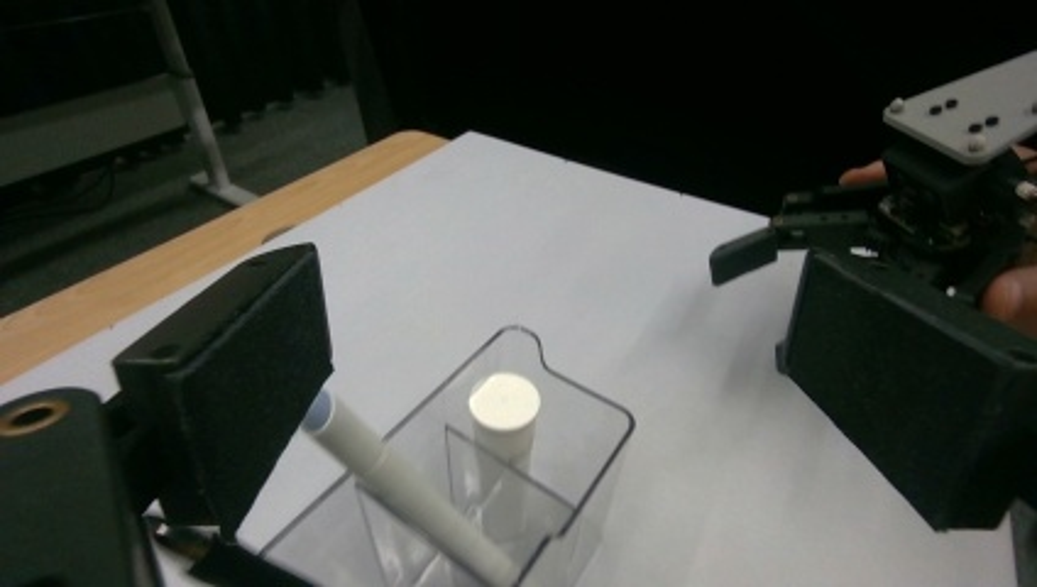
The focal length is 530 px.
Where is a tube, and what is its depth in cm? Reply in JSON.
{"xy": [502, 409], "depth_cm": 20.3}
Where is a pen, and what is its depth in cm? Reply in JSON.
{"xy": [402, 483], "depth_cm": 16.4}
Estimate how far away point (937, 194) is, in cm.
23.3
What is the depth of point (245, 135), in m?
2.184
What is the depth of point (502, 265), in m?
0.417
